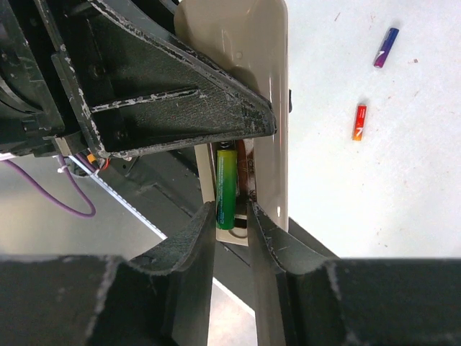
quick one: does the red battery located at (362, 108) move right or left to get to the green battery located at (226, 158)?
Left

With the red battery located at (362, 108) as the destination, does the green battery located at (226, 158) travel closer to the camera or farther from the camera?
Farther

